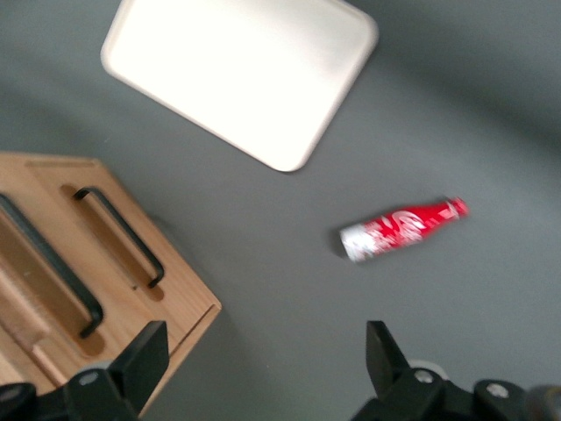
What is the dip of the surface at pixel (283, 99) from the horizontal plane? 0 degrees.
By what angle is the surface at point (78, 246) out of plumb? 3 degrees.
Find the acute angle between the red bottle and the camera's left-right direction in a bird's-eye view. 20 degrees.
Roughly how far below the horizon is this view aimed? 80 degrees.
